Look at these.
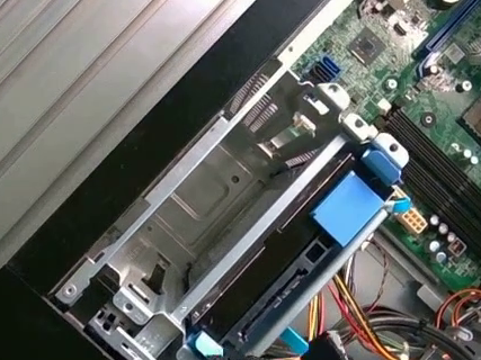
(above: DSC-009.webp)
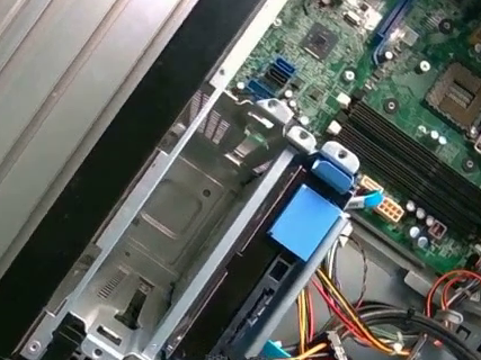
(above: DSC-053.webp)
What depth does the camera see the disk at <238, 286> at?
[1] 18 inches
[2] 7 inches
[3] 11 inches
2
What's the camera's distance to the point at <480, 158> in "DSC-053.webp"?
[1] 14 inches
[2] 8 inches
1
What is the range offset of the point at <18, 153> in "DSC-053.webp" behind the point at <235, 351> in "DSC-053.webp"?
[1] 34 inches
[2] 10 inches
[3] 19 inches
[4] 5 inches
4
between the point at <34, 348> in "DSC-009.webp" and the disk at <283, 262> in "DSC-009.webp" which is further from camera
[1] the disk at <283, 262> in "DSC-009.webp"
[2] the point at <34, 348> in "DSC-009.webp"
1
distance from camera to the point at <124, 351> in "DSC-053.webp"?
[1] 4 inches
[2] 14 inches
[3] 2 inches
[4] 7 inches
4
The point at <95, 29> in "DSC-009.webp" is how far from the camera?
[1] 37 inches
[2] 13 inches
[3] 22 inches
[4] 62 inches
2
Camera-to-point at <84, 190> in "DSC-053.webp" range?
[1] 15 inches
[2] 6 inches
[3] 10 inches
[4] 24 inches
2
